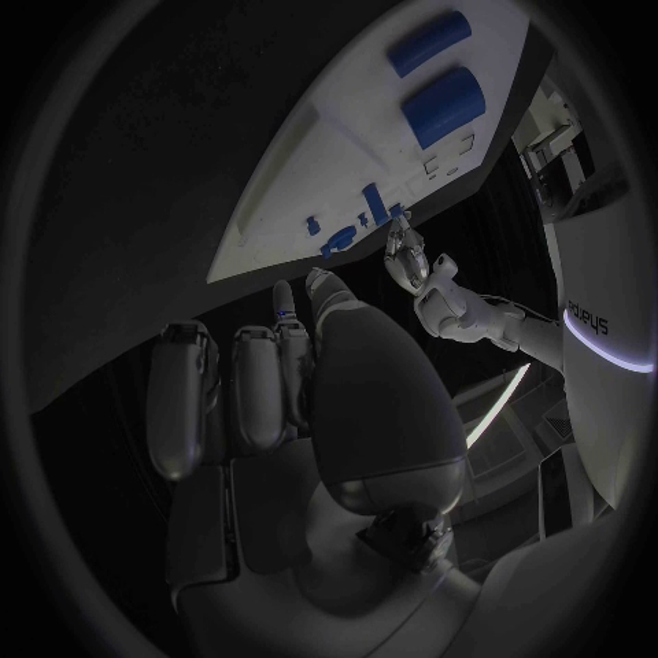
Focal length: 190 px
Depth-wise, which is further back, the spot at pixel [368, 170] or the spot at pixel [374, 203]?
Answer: The spot at pixel [374, 203] sits farther back.
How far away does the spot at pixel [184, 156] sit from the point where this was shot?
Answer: About 0.071 m from the camera.
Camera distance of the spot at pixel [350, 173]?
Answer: Approximately 0.144 m.
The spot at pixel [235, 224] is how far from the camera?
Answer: 0.150 m.
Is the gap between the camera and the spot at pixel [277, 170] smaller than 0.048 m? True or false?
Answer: False.
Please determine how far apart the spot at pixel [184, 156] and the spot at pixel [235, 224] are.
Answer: Close to 0.079 m.
